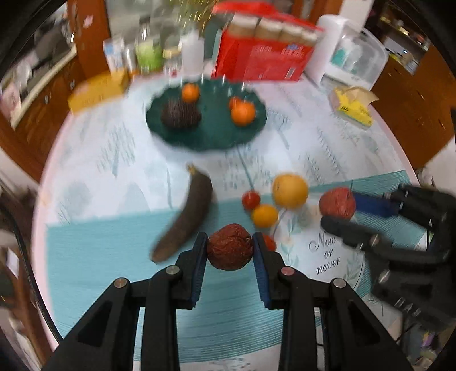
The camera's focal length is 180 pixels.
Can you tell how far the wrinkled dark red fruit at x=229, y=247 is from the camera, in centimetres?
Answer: It's about 10 centimetres away.
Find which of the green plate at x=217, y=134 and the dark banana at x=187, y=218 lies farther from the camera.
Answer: The green plate lies farther out.
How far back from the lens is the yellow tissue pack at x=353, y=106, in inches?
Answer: The camera is 14 inches from the yellow tissue pack at x=353, y=106.
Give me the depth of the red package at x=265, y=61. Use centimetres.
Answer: 34 centimetres.
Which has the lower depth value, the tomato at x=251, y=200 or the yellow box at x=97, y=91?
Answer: That's the tomato.
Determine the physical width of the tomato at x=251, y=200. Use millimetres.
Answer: About 27 millimetres.
